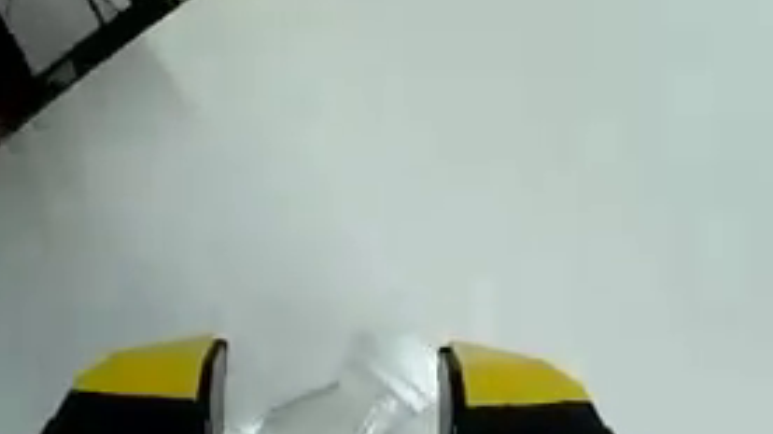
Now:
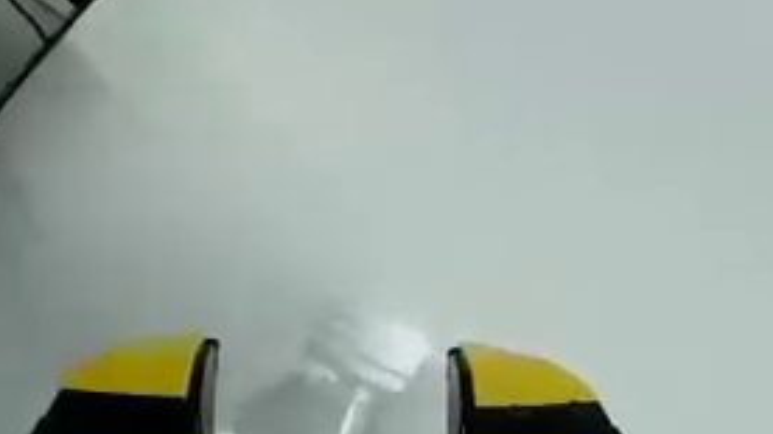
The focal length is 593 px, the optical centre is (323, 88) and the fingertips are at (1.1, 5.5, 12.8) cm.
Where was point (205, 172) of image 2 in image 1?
[260, 192]
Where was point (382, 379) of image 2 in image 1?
[408, 395]
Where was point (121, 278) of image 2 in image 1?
[161, 275]
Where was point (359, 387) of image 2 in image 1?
[390, 398]
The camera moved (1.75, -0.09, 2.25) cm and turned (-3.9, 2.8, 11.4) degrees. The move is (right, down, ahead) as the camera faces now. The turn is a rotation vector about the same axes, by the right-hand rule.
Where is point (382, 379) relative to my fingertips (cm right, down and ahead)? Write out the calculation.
Match in image 1: (408, 395)
Lens distortion: too large to triangulate
Depth by eye ≈ 14.1 cm
Right of the camera ≈ 1.5 cm
Down from the camera ≈ 7.6 cm
From the fingertips = (right, down, depth) − fingertips = (1.5, 7.6, 14.1) − (1.1, 5.5, 12.8) = (0.4, 2.1, 1.3) cm
Would closing now pinch that exact spot? no
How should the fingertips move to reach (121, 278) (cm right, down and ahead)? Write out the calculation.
Match in image 1: (161, 275)
Lens distortion: too large to triangulate
Depth by eye ≈ 23.6 cm
Right of the camera ≈ -8.7 cm
Down from the camera ≈ 8.2 cm
From the fingertips = (right, down, depth) − fingertips = (-8.7, 8.2, 23.6) − (1.1, 5.5, 12.8) = (-9.8, 2.7, 10.8) cm
Would closing now pinch that exact spot? no
